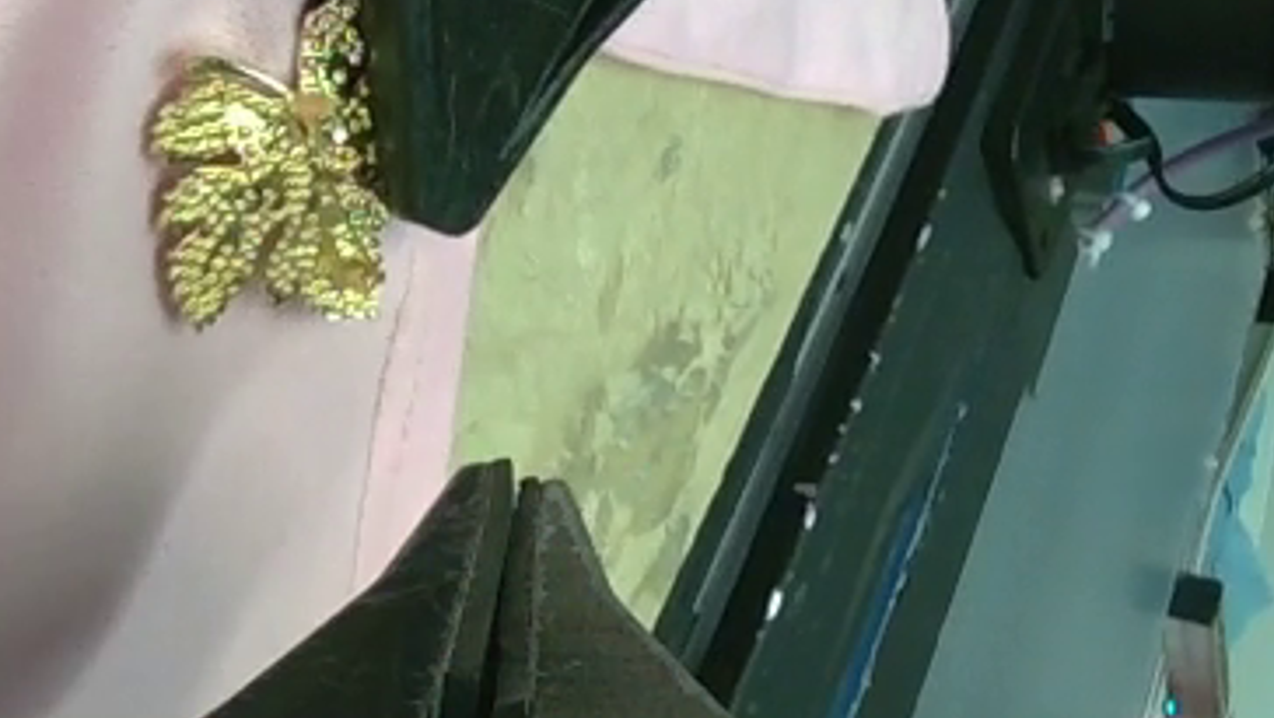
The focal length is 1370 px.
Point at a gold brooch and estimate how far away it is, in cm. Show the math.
Location: (267, 197)
Edge pixels: (164, 173), (370, 155)
Size in pixels = sqrt((370 - 164)^2 + (173 - 155)^2) = 207 px
Actual size ≈ 2.4 cm
Depth = focal length * actual size / size in pixels = 1370 * 2.4 / 207 = 15.9 cm
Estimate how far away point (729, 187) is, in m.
0.281
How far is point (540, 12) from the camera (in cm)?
16.3
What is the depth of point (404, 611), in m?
0.102
